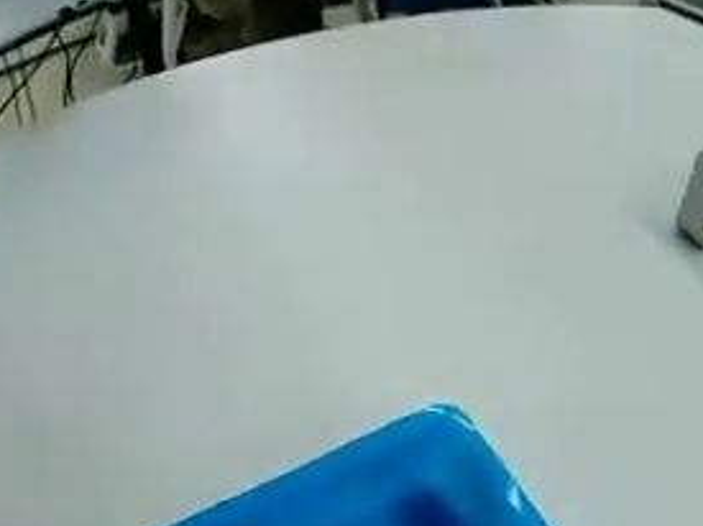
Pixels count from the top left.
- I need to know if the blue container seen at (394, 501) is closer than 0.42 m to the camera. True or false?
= True
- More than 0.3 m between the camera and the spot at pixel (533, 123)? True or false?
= True
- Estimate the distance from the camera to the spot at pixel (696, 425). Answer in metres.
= 0.213
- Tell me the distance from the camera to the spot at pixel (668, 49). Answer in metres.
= 0.632
